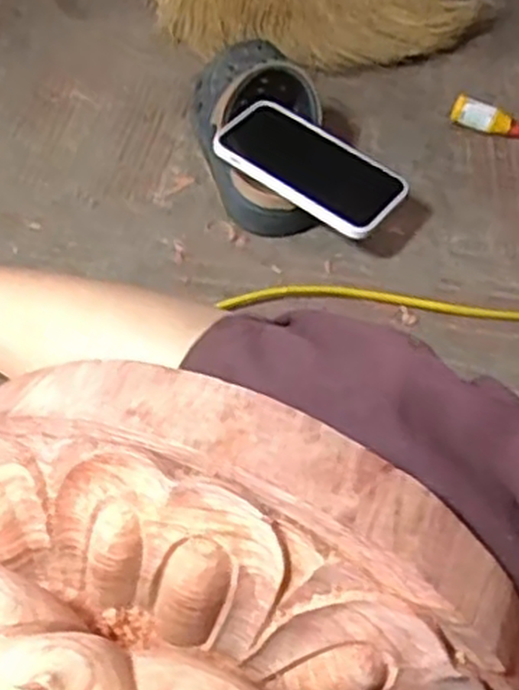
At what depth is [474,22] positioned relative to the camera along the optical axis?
85.5 centimetres

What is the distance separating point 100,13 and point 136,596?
0.77 metres

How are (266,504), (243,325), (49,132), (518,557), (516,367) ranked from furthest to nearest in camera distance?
1. (49,132)
2. (516,367)
3. (243,325)
4. (518,557)
5. (266,504)

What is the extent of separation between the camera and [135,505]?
0.24m

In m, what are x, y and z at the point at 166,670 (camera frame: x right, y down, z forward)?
(-0.024, 0.084, 0.210)

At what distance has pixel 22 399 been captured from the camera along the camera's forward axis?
27.4 centimetres

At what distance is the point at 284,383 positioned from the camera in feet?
1.00

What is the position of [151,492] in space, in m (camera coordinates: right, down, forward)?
(-0.032, 0.044, 0.241)

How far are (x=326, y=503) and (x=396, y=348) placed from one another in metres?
0.09

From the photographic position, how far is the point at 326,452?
0.24 meters

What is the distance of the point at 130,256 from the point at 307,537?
1.490ft

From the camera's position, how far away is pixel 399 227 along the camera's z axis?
2.252 ft

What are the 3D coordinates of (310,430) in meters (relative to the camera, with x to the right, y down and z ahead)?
(0.015, 0.026, 0.248)

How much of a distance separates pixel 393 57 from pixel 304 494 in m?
0.69

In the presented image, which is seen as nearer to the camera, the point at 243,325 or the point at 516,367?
the point at 243,325

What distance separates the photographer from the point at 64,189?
2.273ft

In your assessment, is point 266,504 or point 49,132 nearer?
point 266,504

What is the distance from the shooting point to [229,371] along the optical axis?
31.5cm

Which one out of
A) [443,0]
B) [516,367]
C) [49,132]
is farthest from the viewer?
[443,0]

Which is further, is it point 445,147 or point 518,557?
point 445,147

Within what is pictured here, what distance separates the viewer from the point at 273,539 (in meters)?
0.24

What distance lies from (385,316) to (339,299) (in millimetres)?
37

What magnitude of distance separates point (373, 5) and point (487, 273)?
0.34m
